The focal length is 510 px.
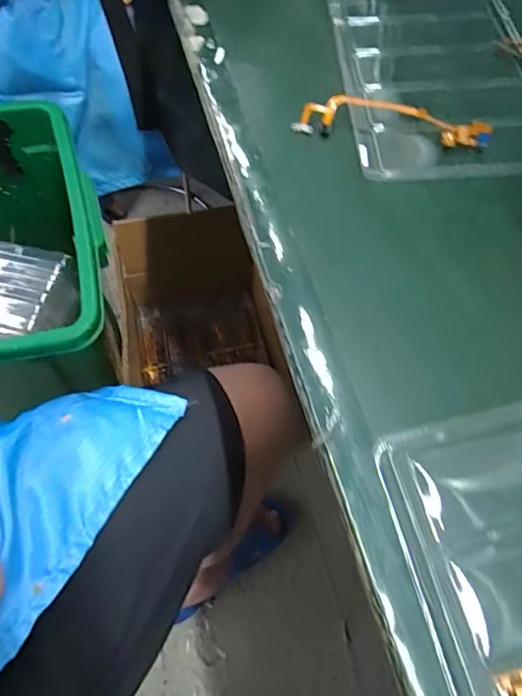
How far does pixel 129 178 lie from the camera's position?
769 mm

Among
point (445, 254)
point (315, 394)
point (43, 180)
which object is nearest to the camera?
point (315, 394)

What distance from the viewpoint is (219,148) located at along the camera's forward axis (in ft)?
1.059

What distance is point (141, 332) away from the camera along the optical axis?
996 mm

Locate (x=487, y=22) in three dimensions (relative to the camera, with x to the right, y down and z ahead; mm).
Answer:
(185, -266, 389)

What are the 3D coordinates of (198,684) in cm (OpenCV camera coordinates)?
(-9.4, 50.3, 83.1)

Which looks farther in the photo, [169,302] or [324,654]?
[169,302]

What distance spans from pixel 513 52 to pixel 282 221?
0.247 m

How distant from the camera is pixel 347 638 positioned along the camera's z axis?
2.793 ft

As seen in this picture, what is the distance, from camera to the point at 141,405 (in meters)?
0.451

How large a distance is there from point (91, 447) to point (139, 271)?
1.768 feet

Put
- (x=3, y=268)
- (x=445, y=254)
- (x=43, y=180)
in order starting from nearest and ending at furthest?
1. (x=445, y=254)
2. (x=3, y=268)
3. (x=43, y=180)

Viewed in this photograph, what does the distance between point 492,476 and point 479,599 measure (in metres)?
0.049

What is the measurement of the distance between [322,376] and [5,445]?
26.9 cm

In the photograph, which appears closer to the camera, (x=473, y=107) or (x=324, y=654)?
(x=473, y=107)

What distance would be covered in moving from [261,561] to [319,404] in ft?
2.379

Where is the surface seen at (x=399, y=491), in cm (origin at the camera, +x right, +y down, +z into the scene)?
(6.1, 6.2, 23.1)

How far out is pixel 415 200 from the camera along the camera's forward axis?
12.38 inches

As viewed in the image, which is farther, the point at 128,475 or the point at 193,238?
the point at 193,238

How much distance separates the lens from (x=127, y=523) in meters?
0.423

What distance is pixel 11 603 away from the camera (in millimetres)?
338

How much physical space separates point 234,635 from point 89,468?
60.1 centimetres

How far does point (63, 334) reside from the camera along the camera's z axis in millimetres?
425
